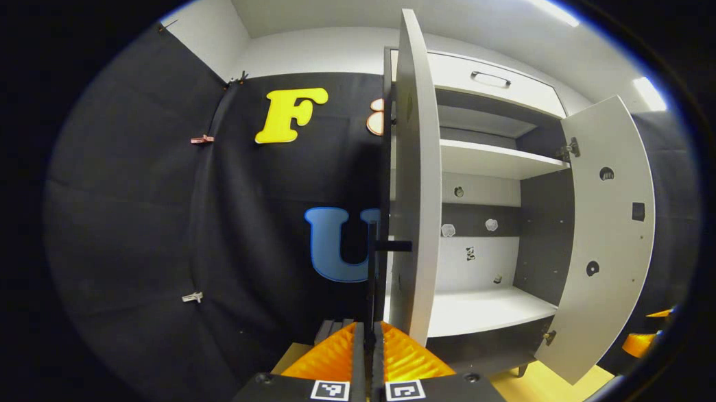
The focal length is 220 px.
sensor-to-pixel x=297, y=101 distance: 75.8cm
depth to pixel x=345, y=380: 5.7cm
camera depth of pixel x=259, y=292: 66.6cm
pixel x=289, y=307 depth estimate: 65.6cm
nearest to cam (pixel x=334, y=340|pixel x=277, y=87): pixel x=334, y=340
